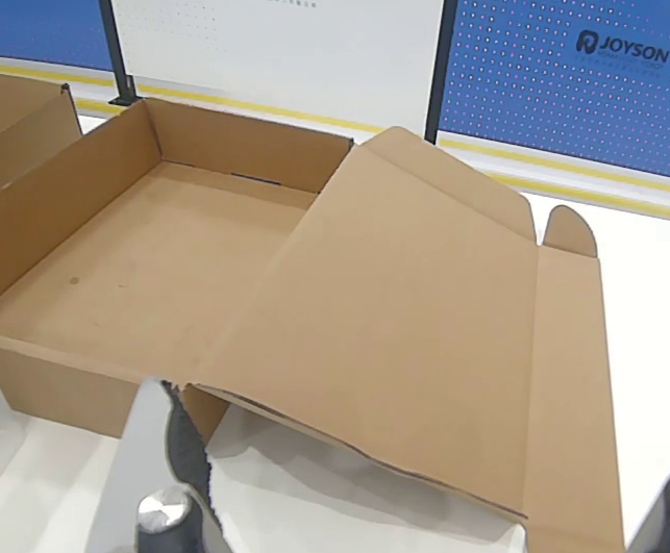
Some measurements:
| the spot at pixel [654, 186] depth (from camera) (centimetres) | 234.9 |
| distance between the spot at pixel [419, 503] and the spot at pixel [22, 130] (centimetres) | 47.3 |
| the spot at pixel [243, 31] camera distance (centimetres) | 249.3 |
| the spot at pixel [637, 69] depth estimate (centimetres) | 206.2 |
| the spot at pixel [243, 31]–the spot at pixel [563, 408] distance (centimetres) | 252.3 |
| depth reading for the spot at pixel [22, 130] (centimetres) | 51.0 |
